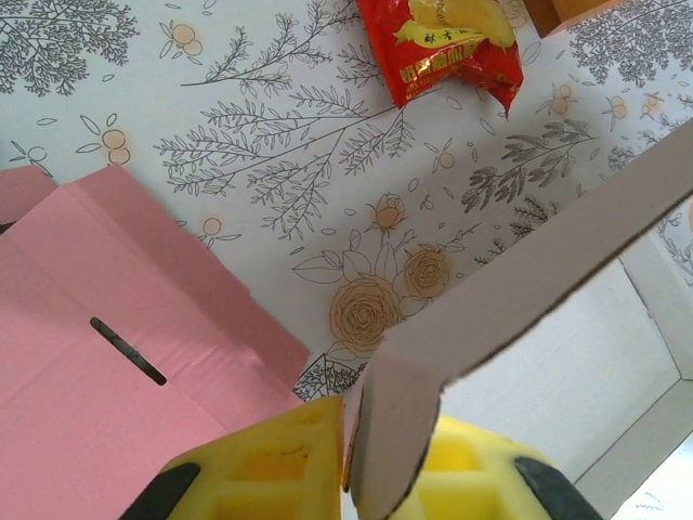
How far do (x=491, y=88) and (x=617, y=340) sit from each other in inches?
6.88

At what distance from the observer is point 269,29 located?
215mm

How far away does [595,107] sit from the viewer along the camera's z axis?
0.886 ft

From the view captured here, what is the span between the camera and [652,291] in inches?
10.55

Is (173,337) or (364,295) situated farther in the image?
(364,295)

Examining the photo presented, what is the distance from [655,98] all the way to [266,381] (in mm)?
311

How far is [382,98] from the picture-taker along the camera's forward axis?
230 mm

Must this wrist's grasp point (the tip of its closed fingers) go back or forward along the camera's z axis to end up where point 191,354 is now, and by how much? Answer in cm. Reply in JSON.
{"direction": "forward", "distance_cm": 8.5}

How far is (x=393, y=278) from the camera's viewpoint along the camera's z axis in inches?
8.94

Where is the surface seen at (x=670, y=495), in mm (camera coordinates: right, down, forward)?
(208, 152, 272)

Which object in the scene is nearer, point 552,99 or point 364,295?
point 364,295

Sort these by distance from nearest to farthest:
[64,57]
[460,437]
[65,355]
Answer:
[460,437], [65,355], [64,57]

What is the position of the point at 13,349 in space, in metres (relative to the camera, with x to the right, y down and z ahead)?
(-0.127, 0.034, 0.158)

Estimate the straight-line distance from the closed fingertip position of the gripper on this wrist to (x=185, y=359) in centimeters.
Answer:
11.1

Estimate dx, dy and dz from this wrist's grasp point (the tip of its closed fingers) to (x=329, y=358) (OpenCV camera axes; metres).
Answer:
(-0.012, 0.015, 0.122)

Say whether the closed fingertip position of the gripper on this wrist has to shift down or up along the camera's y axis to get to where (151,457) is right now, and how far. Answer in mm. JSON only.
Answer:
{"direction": "down", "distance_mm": 48}

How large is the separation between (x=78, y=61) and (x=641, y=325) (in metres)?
0.349

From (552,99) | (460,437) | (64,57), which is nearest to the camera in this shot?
(460,437)

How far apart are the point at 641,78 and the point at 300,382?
0.974 ft

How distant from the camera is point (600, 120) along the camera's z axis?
0.889 ft

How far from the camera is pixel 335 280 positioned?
21.8 cm

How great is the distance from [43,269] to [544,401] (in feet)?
0.834

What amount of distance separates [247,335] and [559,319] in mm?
181

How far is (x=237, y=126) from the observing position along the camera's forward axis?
8.21 inches

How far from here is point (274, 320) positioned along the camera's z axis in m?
0.209

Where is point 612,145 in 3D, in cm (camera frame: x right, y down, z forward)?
(17.1, -7.5, 27.2)

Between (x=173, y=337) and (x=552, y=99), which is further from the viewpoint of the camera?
(x=552, y=99)
